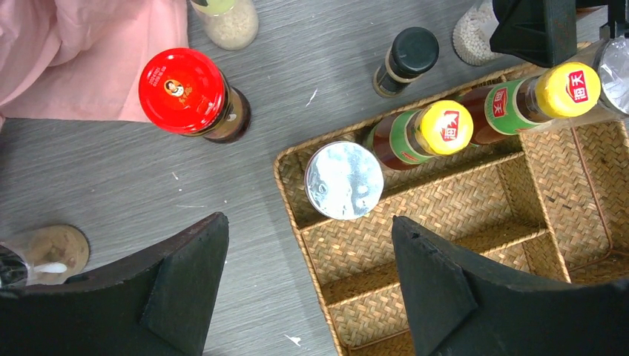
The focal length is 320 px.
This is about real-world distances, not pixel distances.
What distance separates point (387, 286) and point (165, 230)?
0.27m

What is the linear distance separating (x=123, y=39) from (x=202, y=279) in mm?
364

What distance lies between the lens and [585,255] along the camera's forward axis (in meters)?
0.39

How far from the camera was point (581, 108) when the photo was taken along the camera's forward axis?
7.52 inches

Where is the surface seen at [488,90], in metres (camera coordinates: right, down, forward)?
(0.140, -0.072, 0.256)

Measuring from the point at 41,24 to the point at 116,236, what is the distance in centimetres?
23.0

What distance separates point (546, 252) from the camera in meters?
0.35

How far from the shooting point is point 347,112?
1.248 ft

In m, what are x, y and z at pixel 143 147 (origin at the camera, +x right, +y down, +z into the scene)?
(-0.204, -0.039, 0.380)

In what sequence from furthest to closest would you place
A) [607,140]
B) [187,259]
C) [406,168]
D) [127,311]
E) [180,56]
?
[607,140]
[406,168]
[180,56]
[187,259]
[127,311]

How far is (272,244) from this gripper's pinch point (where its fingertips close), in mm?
249

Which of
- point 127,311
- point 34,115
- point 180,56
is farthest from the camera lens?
point 34,115

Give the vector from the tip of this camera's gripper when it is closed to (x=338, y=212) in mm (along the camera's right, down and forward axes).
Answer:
(20, 6, 82)

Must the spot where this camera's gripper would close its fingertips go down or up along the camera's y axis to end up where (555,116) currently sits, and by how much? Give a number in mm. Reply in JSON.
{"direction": "up", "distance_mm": 58}

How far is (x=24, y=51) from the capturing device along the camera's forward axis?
26.5 centimetres

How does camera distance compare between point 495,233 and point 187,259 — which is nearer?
point 187,259

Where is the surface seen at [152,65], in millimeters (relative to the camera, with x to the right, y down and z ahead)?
(-124, -87, 243)

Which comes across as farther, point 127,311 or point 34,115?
point 34,115

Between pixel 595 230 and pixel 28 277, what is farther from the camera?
pixel 595 230

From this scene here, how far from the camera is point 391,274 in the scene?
1.166 ft

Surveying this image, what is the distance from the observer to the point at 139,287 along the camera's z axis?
74mm

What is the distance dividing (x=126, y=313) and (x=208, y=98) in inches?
7.92

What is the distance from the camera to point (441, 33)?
1.238ft

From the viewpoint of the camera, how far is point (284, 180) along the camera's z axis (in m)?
0.38

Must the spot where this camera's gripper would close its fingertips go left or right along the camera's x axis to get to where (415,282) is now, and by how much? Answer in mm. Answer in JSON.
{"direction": "right", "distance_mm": 38}

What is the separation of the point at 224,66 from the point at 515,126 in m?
0.31

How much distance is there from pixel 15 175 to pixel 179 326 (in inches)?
16.90
